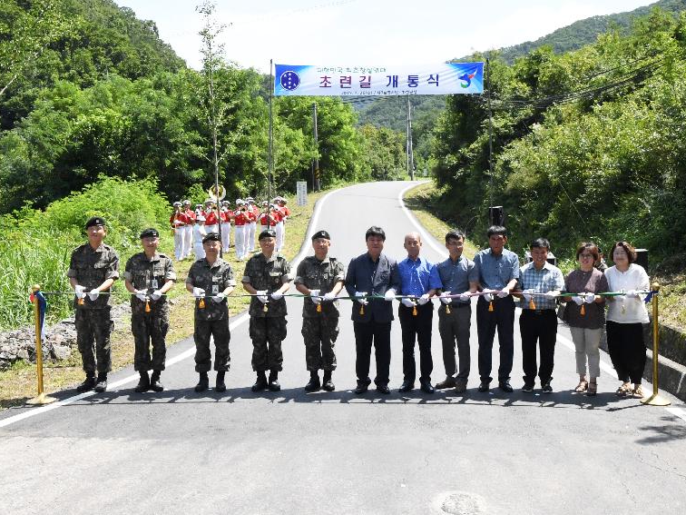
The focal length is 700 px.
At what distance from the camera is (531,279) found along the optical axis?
27.0ft

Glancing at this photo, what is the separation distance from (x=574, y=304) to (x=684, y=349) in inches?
80.6

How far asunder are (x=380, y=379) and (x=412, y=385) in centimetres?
40

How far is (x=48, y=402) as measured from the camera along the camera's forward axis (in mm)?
7832

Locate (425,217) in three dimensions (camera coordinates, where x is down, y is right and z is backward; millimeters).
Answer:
(-2136, 4392, -37603)

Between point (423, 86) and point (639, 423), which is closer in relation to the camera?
point (639, 423)

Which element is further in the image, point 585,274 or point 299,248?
point 299,248

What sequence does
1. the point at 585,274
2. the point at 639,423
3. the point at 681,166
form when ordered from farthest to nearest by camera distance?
1. the point at 681,166
2. the point at 585,274
3. the point at 639,423

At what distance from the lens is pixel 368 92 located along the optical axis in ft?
99.7

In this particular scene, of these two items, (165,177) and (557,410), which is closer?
(557,410)

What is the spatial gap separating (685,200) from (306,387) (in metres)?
12.4

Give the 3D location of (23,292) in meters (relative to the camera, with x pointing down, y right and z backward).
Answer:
(0.65, -6.06, -13.42)

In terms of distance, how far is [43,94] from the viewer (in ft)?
167

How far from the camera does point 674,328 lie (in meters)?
9.53

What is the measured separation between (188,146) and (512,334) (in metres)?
34.3

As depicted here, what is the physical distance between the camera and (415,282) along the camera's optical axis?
8216 mm

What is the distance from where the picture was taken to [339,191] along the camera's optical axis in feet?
177

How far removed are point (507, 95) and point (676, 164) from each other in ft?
73.6

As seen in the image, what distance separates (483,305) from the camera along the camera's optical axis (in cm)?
830

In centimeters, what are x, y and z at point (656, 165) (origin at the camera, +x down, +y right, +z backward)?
(-278, 951, -2124)

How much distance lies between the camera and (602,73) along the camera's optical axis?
33313 millimetres

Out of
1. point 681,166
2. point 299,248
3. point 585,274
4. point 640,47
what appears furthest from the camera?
point 640,47

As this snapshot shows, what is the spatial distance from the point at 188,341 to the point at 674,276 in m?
9.29
